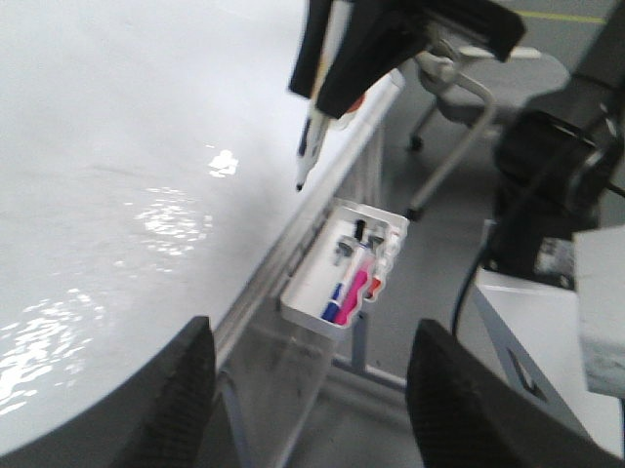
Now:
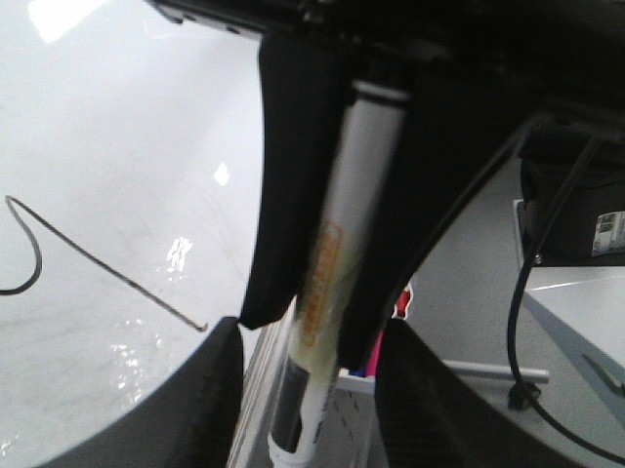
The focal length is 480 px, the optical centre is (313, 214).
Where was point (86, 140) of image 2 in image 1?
[190, 70]
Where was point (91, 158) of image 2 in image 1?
[191, 83]
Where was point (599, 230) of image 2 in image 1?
[542, 250]
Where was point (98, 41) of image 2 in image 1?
out of view
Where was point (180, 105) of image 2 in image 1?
[257, 67]
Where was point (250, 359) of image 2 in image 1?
[265, 260]
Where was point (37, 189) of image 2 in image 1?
[153, 91]
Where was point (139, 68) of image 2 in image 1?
[235, 31]
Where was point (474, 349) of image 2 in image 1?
hidden
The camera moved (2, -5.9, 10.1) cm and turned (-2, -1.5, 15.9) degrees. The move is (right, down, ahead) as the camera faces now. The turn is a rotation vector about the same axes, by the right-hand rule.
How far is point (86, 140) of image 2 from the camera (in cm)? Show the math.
Same point in image 1: (190, 70)
Lens distortion: small
Without the rotation = (190, 70) rotated by (2, 1.5, -15.9) degrees = (165, 91)
Shift in x = 165 - 86 = 79 px
Pixels from centre = 165 - 313 = -148 px
Depth = (focal length × move right - pixels from centre × move ahead) / shift = (480 × 2 - (-148) × 10.1) / 79 = (960 - (-1494.8)) / 79 = 2454.8 / 79 = 31.1 cm
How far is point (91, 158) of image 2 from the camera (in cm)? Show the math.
Same point in image 1: (191, 83)
Lens distortion: small
Without the rotation = (191, 83) rotated by (2, 1.5, -15.9) degrees = (170, 103)
Shift in x = 170 - 91 = 79 px
Pixels from centre = 170 - 313 = -143 px
Depth = (focal length × move right - pixels from centre × move ahead) / shift = (480 × 2 - (-143) × 10.1) / 79 = (960 - (-1444.3)) / 79 = 2404.3 / 79 = 30.4 cm
